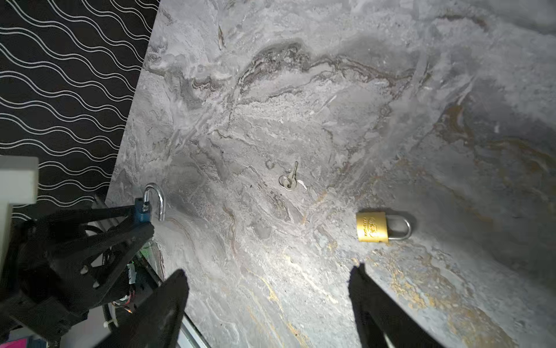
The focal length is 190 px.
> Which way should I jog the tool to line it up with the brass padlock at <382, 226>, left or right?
right
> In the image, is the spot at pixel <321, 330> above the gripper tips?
no
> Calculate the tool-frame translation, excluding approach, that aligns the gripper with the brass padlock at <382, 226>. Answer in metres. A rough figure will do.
right by 0.10, down by 0.03
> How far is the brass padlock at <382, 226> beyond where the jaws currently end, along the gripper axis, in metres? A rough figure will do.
0.07
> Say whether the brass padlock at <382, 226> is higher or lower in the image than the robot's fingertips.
higher
